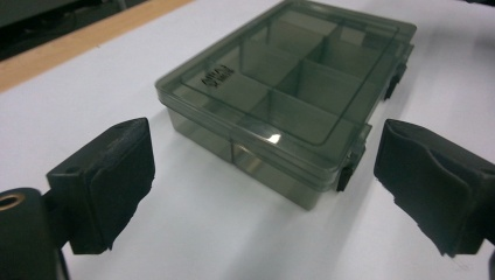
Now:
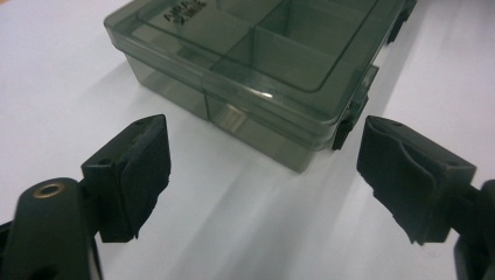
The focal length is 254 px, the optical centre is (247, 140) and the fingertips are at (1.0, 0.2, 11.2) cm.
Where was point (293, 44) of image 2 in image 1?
[303, 105]
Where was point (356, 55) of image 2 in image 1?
[355, 114]
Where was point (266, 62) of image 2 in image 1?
[281, 119]
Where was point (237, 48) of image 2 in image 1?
[258, 107]
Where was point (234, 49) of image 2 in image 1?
[255, 108]
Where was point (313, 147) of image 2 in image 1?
[320, 189]
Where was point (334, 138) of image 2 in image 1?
[337, 181]
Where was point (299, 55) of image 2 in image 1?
[307, 113]
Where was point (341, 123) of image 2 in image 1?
[343, 169]
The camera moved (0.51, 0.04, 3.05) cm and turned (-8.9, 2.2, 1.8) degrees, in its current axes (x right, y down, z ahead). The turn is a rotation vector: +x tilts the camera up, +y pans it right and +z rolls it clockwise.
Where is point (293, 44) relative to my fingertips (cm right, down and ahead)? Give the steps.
Match in image 1: (303, 105)
Lens distortion: small
With the camera's turn undone = (303, 105) rotated by (8.9, -2.2, -1.8) degrees = (293, 62)
Parallax in y = 62 − 44 = 18 px
Pixels from centre = 62 − 140 = -78 px
Depth = (focal length × move down − pixels from centre × move ahead) / parallax = (254 × 0.04 − (-78) × 3.05) / 18 = (10.16 − (-237.9)) / 18 = 248.06 / 18 = 13.8 cm
Right of the camera = (x − centre x) × depth / focal length = (293 − 247) × 13.8 / 254 = 2.5 cm
Down from the camera = (y − centre y) × depth / focal length = (44 − 140) × 13.8 / 254 = -5.2 cm
Offset = (right, down, depth) − fingertips = (2.5, -5.2, 13.8) − (1.0, 0.2, 11.2) = (1.5, -5.4, 2.6) cm
Would closing now pinch that exact spot? no
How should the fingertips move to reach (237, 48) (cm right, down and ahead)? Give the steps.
Match in image 1: (258, 107)
Lens distortion: small
With the camera's turn undone = (258, 107) rotated by (8.9, -2.2, -1.8) degrees = (247, 66)
Parallax in y = 66 − 48 = 18 px
Pixels from centre = 66 − 140 = -74 px
Depth = (focal length × move down − pixels from centre × move ahead) / parallax = (254 × 0.04 − (-74) × 3.05) / 18 = (10.16 − (-225.7)) / 18 = 235.86 / 18 = 13.1 cm
Right of the camera = (x − centre x) × depth / focal length = (237 − 247) × 13.1 / 254 = -0.5 cm
Down from the camera = (y − centre y) × depth / focal length = (48 − 140) × 13.1 / 254 = -4.7 cm
Offset = (right, down, depth) − fingertips = (-0.5, -4.7, 13.1) − (1.0, 0.2, 11.2) = (-1.5, -4.9, 1.9) cm
Would closing now pinch that exact spot? no
